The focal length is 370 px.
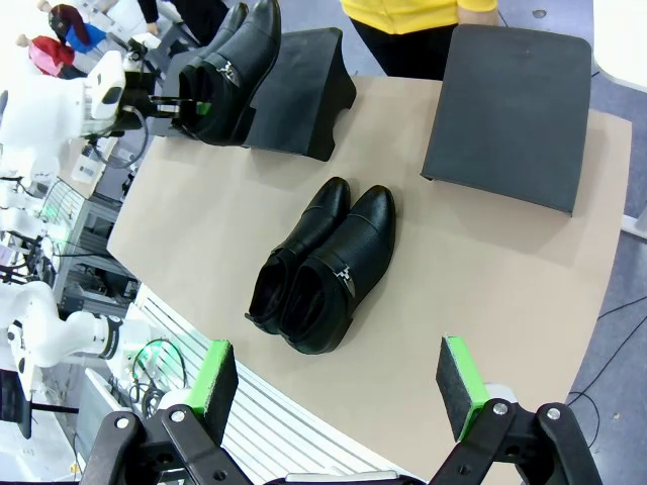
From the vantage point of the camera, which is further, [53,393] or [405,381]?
[53,393]

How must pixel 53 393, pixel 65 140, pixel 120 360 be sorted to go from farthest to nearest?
pixel 53 393, pixel 120 360, pixel 65 140

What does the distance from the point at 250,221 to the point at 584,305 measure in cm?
59.9

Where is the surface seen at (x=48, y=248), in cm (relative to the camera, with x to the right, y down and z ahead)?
(-147.6, -0.8, 156.1)

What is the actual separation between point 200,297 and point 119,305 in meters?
1.66

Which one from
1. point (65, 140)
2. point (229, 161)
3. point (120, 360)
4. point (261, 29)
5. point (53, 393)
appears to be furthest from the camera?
point (53, 393)

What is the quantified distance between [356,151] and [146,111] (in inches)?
14.13

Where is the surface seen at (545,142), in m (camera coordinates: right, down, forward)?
(0.279, -0.135, 0.389)

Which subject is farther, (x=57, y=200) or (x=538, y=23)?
(x=57, y=200)

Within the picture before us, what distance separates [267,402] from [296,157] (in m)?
0.52

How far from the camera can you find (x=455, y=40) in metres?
0.46

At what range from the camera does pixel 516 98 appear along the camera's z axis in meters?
0.41

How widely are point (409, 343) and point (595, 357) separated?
96.8 cm

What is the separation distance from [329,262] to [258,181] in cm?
32.4

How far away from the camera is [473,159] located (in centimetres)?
44.5

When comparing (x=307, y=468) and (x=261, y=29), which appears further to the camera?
(x=307, y=468)

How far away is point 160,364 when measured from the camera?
3.082 ft

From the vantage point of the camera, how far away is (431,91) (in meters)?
0.59

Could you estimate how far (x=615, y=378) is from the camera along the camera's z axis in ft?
2.97

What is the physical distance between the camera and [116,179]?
234.9cm

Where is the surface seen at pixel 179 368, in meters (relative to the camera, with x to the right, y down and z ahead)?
(-0.391, 0.321, 0.901)

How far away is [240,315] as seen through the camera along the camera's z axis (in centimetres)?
66.0

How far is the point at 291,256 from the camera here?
52.2cm
